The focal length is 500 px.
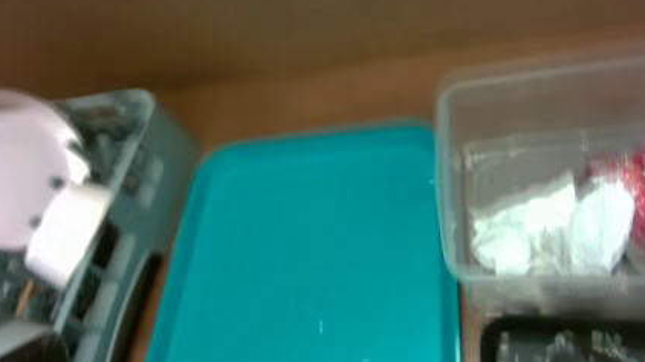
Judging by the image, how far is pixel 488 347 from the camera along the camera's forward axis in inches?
15.97

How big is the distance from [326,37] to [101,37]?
313mm

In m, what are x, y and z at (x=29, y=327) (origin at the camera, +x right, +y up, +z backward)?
(-0.268, -0.134, -0.442)

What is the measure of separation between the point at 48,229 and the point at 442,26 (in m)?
0.480

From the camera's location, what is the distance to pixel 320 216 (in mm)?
529

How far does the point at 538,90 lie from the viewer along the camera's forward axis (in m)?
0.432

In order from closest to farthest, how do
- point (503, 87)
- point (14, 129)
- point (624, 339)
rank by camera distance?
point (624, 339) < point (503, 87) < point (14, 129)

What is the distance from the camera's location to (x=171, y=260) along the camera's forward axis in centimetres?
54.5

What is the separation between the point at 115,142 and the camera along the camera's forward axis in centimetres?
66.9

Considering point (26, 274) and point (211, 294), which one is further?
point (26, 274)

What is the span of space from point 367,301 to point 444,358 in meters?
0.084

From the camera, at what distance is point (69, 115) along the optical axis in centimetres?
63.3

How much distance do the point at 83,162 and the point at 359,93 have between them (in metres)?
0.358

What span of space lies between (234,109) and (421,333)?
15.39 inches

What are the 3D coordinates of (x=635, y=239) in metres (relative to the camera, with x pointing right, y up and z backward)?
(0.239, -0.044, -0.385)

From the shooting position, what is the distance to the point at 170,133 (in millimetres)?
586

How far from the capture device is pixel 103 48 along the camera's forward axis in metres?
0.688

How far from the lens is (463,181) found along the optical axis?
49.2 centimetres

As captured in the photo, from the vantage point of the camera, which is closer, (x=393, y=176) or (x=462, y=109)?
(x=462, y=109)

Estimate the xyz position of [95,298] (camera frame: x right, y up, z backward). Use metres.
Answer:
(-0.228, -0.118, -0.489)

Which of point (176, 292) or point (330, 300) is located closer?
point (330, 300)

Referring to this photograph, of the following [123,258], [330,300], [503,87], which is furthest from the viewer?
[123,258]

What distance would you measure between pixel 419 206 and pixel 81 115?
44.2cm
